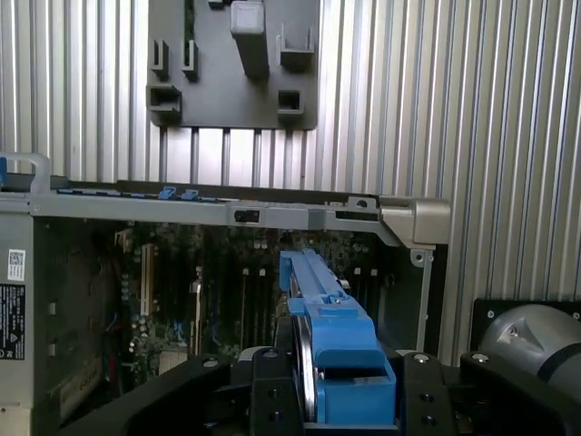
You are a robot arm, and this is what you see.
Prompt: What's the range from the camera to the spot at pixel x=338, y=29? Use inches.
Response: 17.7 in

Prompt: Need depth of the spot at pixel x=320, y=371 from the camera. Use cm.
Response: 11.0 cm

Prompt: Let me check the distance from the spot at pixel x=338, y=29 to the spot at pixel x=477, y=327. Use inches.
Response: 17.0 in

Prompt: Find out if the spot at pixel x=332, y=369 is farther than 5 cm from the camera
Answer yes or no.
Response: yes

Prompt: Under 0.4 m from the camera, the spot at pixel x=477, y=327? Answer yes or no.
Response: no

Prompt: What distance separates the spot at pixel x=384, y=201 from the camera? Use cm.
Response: 38.4 cm

